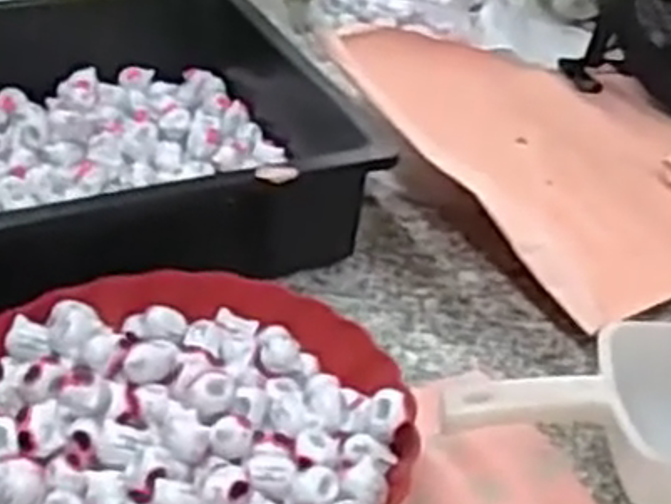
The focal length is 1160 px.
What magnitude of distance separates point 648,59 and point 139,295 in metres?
0.548

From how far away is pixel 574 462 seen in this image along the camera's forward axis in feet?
2.104

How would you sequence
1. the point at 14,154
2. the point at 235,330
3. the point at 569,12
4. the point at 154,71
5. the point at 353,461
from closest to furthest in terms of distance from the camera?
the point at 353,461
the point at 235,330
the point at 14,154
the point at 154,71
the point at 569,12

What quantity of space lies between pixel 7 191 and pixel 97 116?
3.80 inches

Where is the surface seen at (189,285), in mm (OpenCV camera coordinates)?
(-85, 20, 688)

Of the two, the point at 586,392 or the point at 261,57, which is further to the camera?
the point at 261,57

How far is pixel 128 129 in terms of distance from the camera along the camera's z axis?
0.857 meters

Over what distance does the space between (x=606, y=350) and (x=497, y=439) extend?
80 millimetres

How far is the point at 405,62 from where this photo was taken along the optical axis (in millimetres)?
938

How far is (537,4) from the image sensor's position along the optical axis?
46.07 inches

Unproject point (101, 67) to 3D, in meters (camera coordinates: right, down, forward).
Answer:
(-0.184, -0.145, 0.924)

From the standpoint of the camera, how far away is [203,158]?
0.839 metres

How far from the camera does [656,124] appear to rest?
3.284 feet

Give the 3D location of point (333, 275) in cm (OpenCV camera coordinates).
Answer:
(-0.1, 1.6, 78.3)

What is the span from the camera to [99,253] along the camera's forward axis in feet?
2.309

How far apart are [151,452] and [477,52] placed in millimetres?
566

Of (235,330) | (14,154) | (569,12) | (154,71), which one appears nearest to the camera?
(235,330)

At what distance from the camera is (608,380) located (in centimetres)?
62.9

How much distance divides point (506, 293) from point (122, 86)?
358 millimetres

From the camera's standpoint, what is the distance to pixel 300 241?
2.458 feet

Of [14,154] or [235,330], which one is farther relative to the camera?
[14,154]
